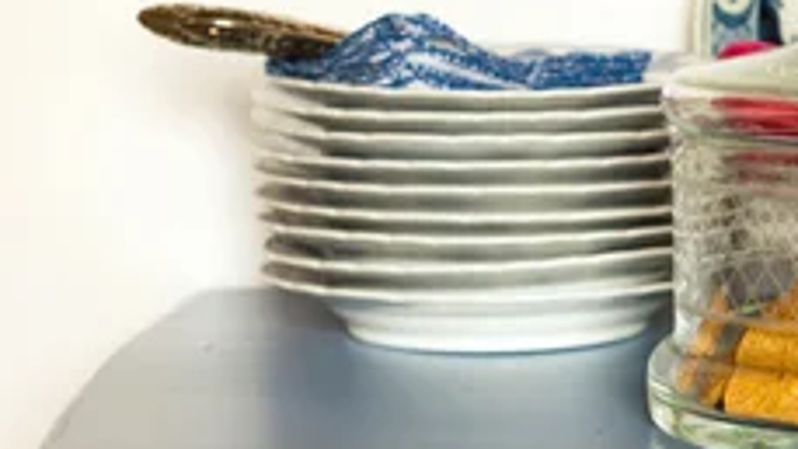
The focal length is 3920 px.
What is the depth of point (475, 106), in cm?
143.3
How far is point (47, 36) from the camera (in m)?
1.612
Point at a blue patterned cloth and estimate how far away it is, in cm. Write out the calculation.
Location: (458, 60)
Endpoints: (270, 64), (646, 67)
Apparent size = sqrt((646 - 270)**2 + (67 - 64)**2) = 376 px
True size ~ 13.9 cm
Depth = focal length * true size / apparent size = 3920 * 13.9 / 376 = 144.9 cm
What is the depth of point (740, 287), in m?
1.342
